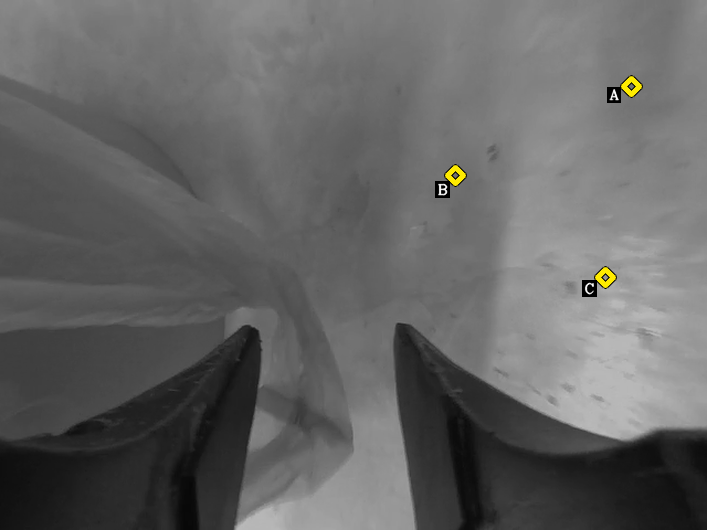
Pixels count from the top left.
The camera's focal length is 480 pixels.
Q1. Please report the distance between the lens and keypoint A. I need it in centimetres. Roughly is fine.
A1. 16

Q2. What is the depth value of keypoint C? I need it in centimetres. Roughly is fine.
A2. 17

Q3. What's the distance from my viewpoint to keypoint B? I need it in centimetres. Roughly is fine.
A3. 18

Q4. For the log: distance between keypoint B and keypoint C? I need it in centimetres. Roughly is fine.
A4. 6

